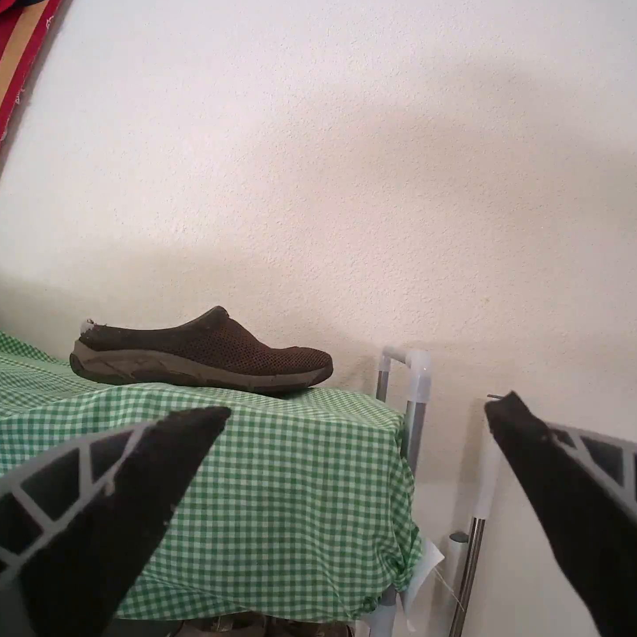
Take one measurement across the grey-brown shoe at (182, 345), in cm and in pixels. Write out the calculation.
Real span ~ 24.9 cm
Edges: (77, 339), (328, 354)
Span in the image = sqrt((328 - 77)**2 + (354 - 339)**2) = 251 px
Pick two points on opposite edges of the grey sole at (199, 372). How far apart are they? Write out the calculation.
Real span ~ 23.2 cm
Edges: (70, 360), (316, 383)
Span in the image = sqrt((316 - 70)**2 + (383 - 360)**2) = 247 px
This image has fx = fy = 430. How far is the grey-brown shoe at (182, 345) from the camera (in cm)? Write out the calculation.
Distance from the camera = focal length * real span / span in the image = 430 * 24.9 / 251 = 42.7 cm
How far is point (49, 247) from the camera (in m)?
0.611
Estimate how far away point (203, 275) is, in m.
0.604
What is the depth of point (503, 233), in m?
0.614
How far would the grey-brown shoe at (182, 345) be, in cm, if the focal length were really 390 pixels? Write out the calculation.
Distance from the camera = focal length * real span / span in the image = 390 * 24.9 / 251 = 38.7 cm
